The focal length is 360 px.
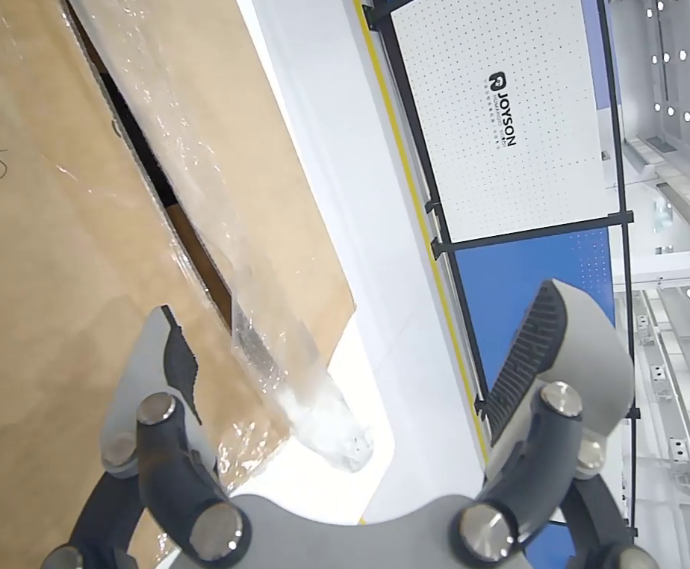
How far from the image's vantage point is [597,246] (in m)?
2.043

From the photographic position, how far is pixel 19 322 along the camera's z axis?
0.133 meters

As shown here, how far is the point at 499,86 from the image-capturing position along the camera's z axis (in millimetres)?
1919

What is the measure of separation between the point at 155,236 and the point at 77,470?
9.8cm

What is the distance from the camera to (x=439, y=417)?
2.266 metres

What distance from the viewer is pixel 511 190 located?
215.7cm

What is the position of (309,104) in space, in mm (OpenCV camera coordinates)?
(-162, -753, 1541)

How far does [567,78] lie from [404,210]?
3.645 ft

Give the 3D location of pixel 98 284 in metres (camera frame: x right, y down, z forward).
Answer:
(-0.101, 0.001, 0.153)

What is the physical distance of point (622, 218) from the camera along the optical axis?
192.0 centimetres

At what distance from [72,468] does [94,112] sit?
142mm

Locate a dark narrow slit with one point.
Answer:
(158, 192)

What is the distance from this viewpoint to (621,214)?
1911 mm

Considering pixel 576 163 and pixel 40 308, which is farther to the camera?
pixel 576 163

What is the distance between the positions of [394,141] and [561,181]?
39.44 inches

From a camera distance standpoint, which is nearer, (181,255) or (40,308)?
(40,308)

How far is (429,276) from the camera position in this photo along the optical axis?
236.0 cm

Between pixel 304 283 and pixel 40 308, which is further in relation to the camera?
pixel 304 283
